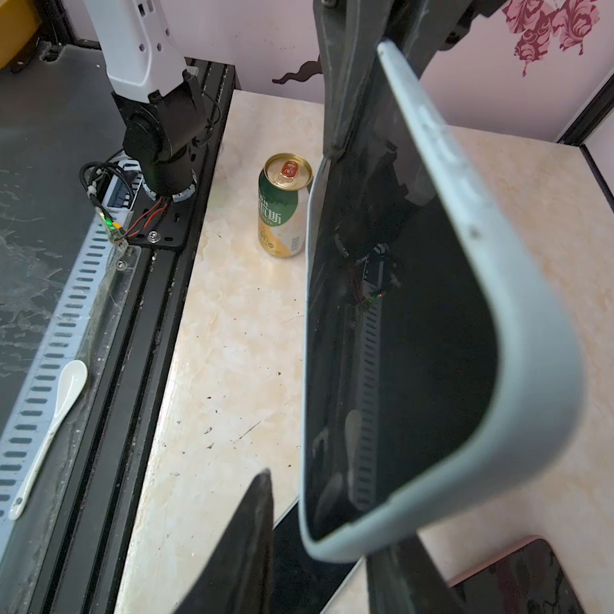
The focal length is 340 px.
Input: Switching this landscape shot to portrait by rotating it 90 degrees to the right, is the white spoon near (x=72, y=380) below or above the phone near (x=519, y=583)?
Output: above
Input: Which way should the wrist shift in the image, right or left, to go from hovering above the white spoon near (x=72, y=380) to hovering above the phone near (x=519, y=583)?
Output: right
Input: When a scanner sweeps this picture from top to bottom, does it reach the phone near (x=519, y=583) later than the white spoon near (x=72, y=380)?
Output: yes
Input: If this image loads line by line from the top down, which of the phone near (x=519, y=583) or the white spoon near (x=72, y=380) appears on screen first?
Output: the white spoon
